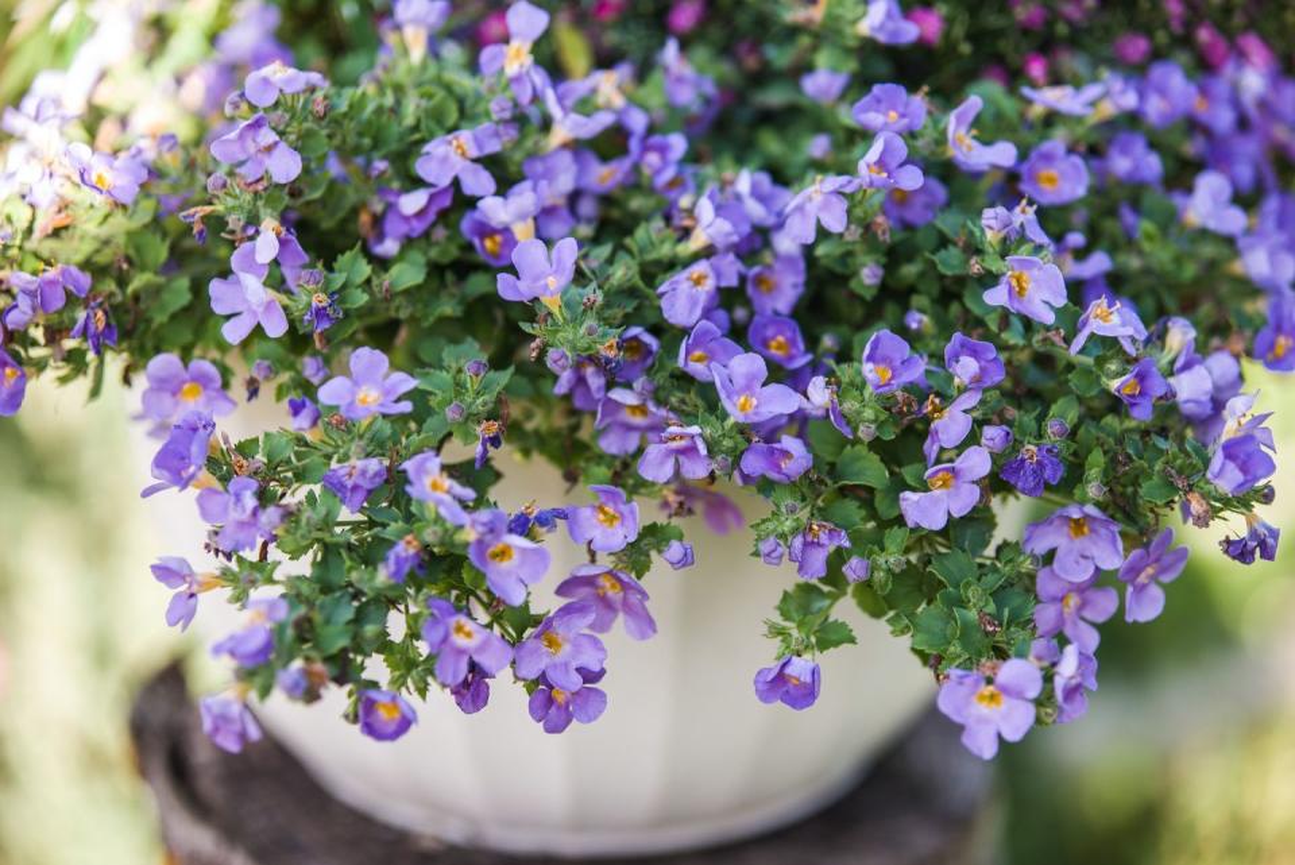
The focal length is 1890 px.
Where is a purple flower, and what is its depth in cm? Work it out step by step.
Pixel: (992, 705)
Edges: (953, 721), (1042, 682)
Span in pixels = √((1042 − 953)² + (721 − 682)²) = 97 px
True span ≈ 2.2 cm
Distance from the camera = focal length × true span / span in pixels = 1890 × 2.2 / 97 = 42.9 cm
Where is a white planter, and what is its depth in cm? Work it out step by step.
Pixel: (648, 728)
Edges: (200, 630), (917, 711)
Span in pixels = √((917 − 200)² + (711 − 630)²) = 722 px
True span ≈ 22.8 cm
Distance from the camera = focal length × true span / span in pixels = 1890 × 22.8 / 722 = 59.7 cm
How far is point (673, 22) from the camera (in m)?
0.62
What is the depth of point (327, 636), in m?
0.42
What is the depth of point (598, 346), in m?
0.46
